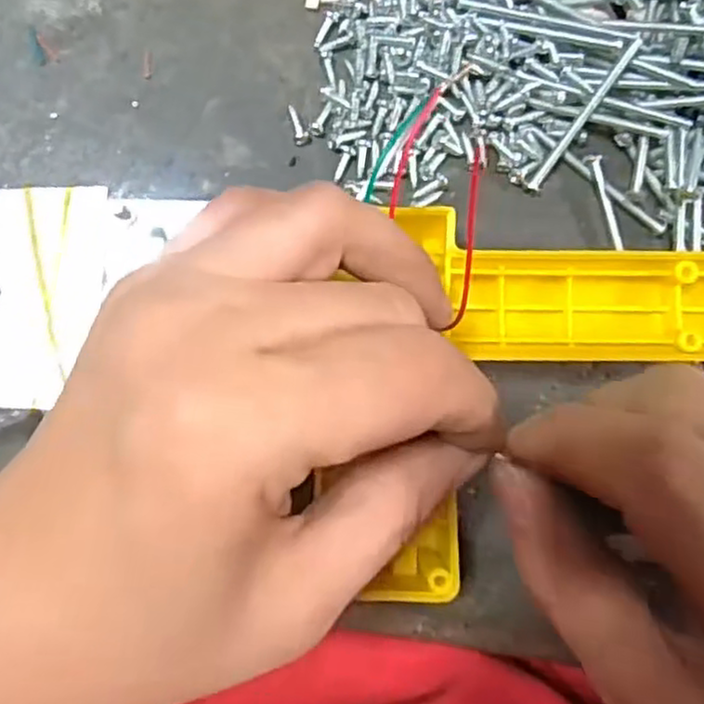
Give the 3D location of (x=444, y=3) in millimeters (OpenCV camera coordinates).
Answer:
(32, -123, 229)

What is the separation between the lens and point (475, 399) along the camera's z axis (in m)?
0.14

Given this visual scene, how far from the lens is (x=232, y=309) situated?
0.13 metres

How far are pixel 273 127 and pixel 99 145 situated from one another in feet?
0.19

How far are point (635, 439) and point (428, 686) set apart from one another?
0.820 ft

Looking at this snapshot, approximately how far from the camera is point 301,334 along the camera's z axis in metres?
0.13

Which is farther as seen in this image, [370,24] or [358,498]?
[370,24]

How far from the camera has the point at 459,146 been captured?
0.24 metres

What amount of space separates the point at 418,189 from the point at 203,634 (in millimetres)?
160

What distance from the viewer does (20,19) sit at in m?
0.22

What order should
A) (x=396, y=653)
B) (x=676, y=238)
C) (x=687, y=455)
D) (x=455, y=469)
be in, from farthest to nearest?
(x=396, y=653) > (x=676, y=238) > (x=455, y=469) > (x=687, y=455)

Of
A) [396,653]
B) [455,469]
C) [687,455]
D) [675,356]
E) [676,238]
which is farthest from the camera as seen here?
[396,653]

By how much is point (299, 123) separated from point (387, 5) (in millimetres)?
53

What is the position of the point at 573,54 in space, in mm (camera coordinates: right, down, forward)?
(77, -104, 232)

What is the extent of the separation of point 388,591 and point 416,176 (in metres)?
0.13

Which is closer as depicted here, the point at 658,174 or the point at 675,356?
the point at 675,356

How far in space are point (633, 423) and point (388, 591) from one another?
0.11 metres

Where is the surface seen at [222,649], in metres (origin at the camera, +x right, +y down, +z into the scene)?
(-0.023, 0.052, 0.131)

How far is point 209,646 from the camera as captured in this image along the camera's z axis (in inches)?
5.12

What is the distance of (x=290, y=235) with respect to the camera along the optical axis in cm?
14.3

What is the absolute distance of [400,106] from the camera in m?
0.23

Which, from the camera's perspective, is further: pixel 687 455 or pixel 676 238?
pixel 676 238

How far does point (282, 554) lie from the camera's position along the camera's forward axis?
13.7 cm
